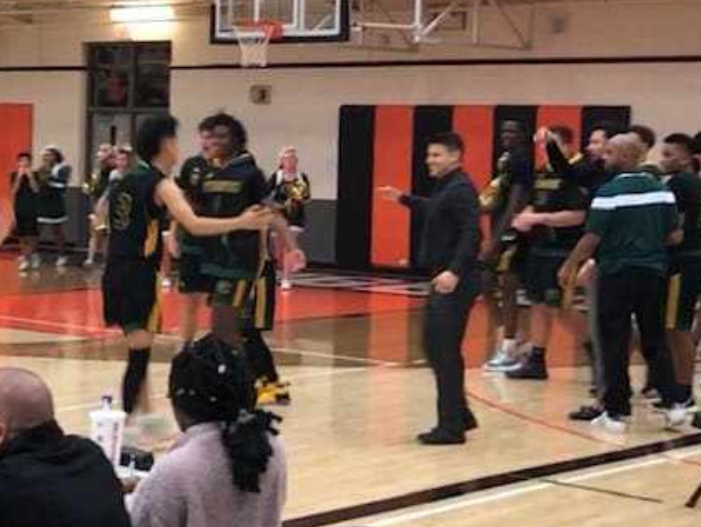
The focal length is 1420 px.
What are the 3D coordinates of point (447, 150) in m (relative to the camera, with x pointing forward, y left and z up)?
(7.86, -0.53, 0.62)

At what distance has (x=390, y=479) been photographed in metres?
7.08

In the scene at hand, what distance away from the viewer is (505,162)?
10113 millimetres

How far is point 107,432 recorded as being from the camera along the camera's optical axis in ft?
13.2

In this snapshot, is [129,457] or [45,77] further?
[45,77]

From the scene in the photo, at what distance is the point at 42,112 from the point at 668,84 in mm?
10287

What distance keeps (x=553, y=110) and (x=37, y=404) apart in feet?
48.3

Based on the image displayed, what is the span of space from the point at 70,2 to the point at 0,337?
9909 mm

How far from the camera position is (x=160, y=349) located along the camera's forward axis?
11494 mm

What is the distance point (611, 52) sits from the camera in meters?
16.9

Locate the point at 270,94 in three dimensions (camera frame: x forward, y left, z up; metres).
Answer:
(19.86, 1.12, 2.37)

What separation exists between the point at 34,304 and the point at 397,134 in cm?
622

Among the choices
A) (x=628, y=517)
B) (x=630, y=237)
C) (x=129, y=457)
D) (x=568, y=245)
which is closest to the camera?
(x=129, y=457)

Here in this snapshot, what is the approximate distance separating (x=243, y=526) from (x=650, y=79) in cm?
1401

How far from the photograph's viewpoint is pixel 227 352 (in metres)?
3.52

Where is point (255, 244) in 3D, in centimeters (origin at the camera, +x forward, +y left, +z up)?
(853, 57, 12)

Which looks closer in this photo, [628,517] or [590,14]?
[628,517]

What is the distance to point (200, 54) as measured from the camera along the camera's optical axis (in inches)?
806

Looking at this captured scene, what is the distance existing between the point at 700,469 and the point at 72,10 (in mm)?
15957

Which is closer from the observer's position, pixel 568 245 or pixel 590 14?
pixel 568 245

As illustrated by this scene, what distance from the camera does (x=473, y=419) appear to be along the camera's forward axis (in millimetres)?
8385

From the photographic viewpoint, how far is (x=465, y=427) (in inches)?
320

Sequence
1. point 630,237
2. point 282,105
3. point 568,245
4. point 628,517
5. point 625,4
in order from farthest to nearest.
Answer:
point 282,105 > point 625,4 > point 568,245 > point 630,237 > point 628,517
